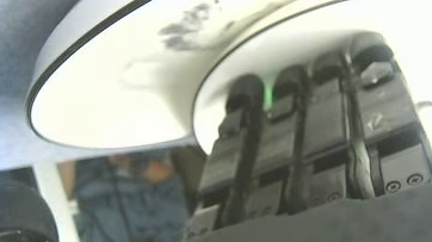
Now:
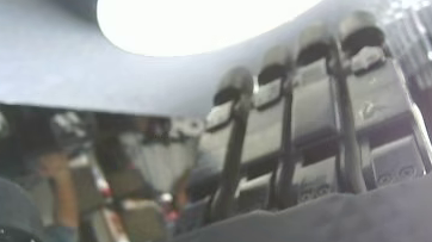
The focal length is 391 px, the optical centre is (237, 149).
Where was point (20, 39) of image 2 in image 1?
[33, 140]
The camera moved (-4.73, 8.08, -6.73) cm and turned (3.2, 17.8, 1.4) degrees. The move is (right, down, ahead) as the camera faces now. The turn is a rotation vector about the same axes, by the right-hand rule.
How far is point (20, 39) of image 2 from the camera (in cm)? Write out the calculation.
Same point in image 1: (33, 140)
Lens distortion: small
Corrected for the turn = (33, 140) rotated by (-3.2, -17.8, -1.4) degrees = (-159, 171)
Disparity in x = -159 - 20 = -179 px
Pixels from centre = -159 - 237 = -396 px
Depth = (focal length * move right - pixels from centre * move ahead) / disparity = (391 * (-4.73) - (-396) * (-6.73)) / (-179) = (-1849.43 - 2665.08) / (-179) = -4514.51 / (-179) = 25.2 cm
